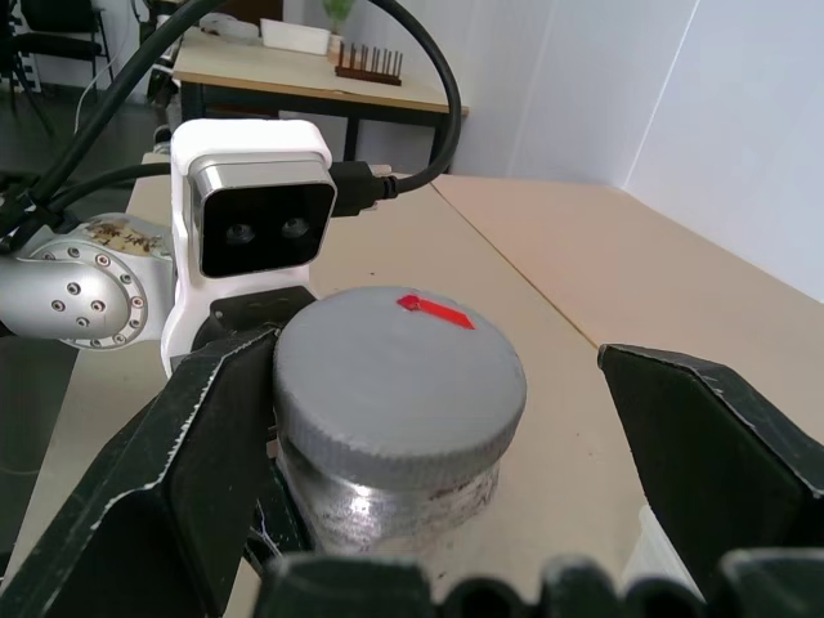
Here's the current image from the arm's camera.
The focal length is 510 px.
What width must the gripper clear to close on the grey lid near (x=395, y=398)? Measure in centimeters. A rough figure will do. Roughly 4 centimeters.
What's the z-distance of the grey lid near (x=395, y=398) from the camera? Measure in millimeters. Looks like 83 millimeters.
